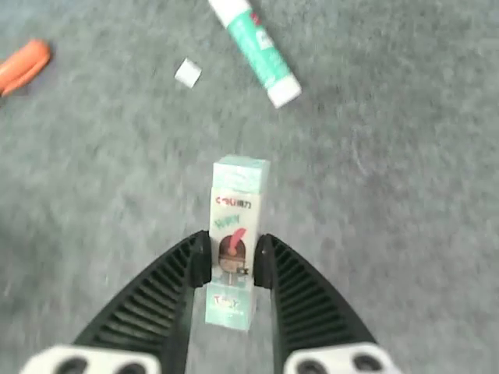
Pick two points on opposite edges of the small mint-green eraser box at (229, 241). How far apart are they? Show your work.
Real size: about 1.6 cm
Endpoints: (210, 239), (255, 244)
Size in the image = sqrt((255 - 210)^2 + (244 - 239)^2) = 45 px
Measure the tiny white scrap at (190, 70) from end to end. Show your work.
Real size: about 1.6 cm
Endpoints: (182, 83), (195, 63)
Size in the image = sqrt((195 - 182)^2 + (83 - 63)^2) = 24 px
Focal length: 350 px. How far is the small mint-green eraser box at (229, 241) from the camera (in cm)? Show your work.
Distance = focal length * real size / size in the image = 350 * 1.6 / 45 = 12.4 cm
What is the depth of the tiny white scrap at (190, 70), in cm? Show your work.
Distance = focal length * real size / size in the image = 350 * 1.6 / 24 = 23.3 cm
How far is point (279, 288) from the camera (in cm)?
10.4
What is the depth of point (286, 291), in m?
0.10
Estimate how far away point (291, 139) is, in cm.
24.9
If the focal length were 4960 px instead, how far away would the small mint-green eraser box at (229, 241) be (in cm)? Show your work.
Distance = focal length * real size / size in the image = 4960 * 1.6 / 45 = 176.4 cm
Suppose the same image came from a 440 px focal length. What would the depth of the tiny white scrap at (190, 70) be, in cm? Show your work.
Distance = focal length * real size / size in the image = 440 * 1.6 / 24 = 29.3 cm
